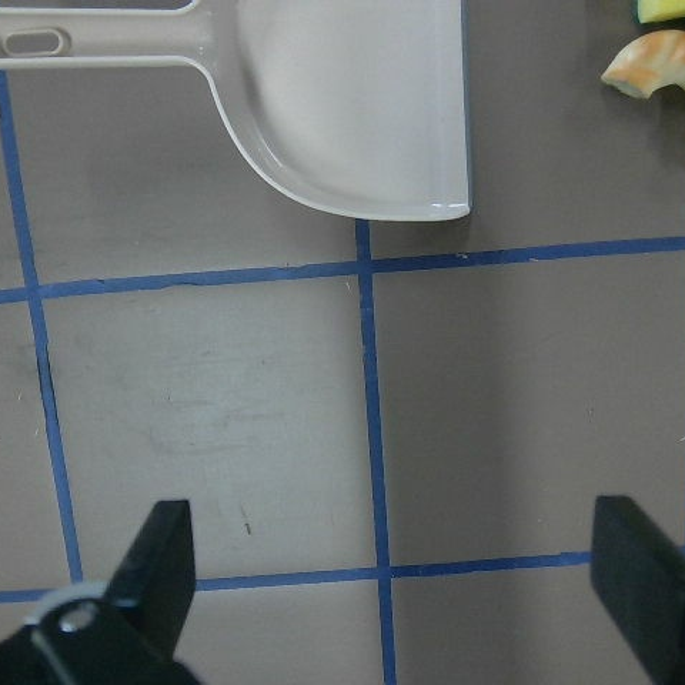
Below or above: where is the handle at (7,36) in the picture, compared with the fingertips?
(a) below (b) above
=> (b) above
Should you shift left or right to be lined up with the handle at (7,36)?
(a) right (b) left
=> (b) left
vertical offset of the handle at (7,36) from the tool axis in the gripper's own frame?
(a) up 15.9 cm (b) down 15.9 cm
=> (a) up 15.9 cm
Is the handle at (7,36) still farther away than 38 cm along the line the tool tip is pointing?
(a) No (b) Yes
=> (a) No
